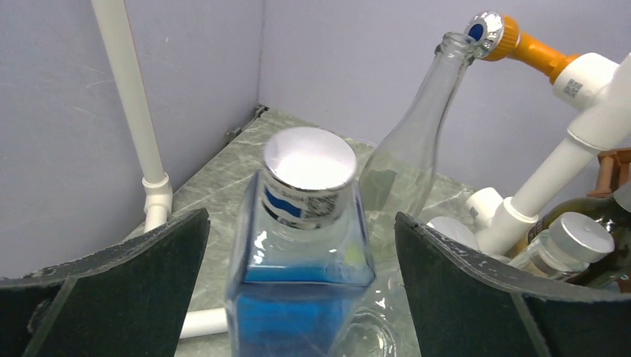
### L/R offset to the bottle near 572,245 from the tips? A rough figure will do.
Probably 17 cm to the right.

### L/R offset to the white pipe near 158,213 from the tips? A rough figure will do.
Probably 20 cm to the left.

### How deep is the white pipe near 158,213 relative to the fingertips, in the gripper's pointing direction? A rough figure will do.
The white pipe near 158,213: 15 cm.

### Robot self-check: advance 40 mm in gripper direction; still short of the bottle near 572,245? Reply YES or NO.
NO

